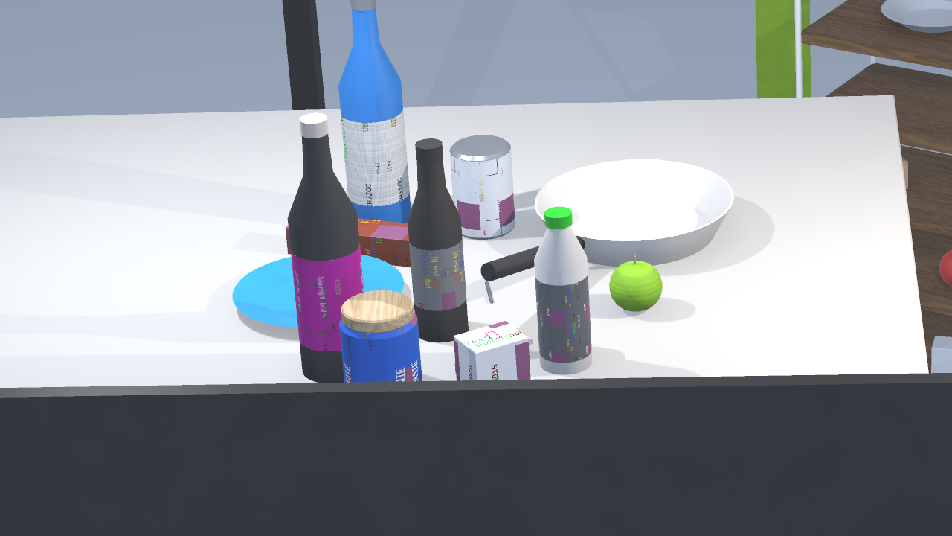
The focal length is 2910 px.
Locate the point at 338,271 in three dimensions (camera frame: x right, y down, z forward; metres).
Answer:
(-0.150, 0.004, 3.158)

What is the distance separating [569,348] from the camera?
3186 millimetres

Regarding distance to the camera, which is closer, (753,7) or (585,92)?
(585,92)

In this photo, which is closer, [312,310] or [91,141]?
[312,310]

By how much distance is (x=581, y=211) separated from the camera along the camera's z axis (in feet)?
11.750

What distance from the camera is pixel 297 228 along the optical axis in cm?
314.4

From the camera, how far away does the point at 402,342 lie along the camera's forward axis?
3096 mm

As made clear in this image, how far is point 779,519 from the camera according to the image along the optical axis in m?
2.857

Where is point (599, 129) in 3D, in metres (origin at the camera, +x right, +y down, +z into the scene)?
(0.162, -0.181, 3.821)

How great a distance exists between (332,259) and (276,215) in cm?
49.7

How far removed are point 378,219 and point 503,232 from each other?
0.154m

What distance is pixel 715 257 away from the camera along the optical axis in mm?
3448

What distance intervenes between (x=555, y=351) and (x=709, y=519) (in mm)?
389

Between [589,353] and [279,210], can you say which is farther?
[279,210]

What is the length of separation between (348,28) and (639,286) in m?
3.236

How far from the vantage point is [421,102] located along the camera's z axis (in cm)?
603.1

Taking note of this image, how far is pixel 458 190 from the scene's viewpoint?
351.5cm
